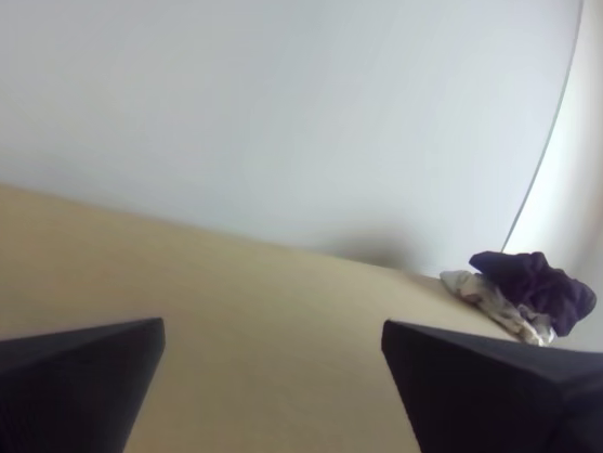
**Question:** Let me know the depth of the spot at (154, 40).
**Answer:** Around 534 mm

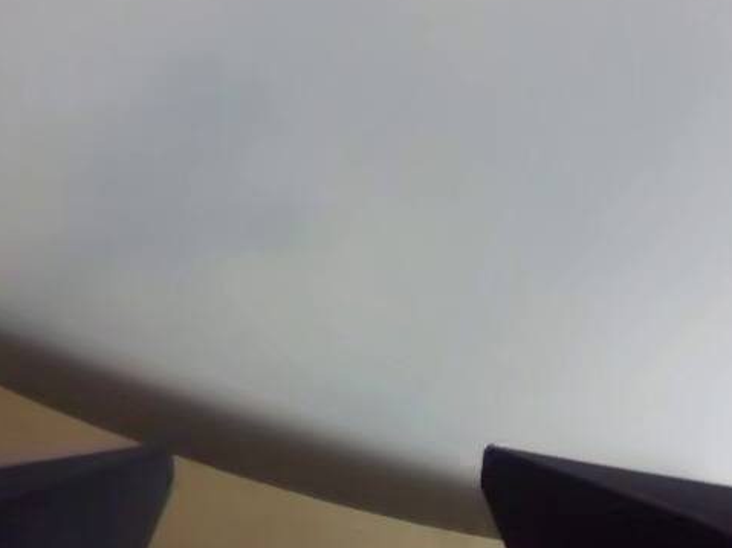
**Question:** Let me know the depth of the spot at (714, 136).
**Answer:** Around 357 mm

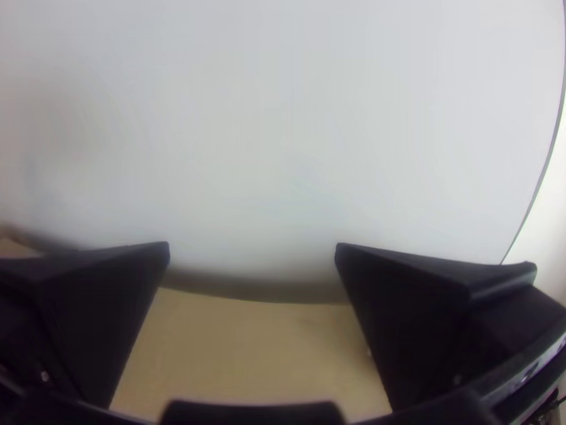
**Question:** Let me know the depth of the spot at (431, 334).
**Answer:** Around 56 mm

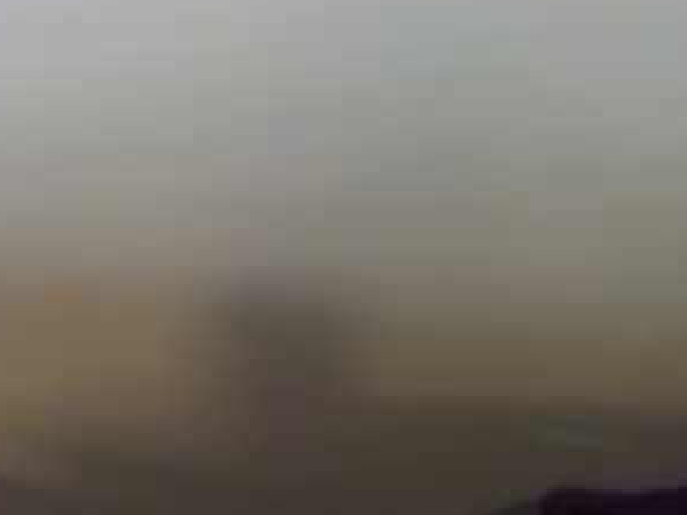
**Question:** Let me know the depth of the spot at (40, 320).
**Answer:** Around 371 mm

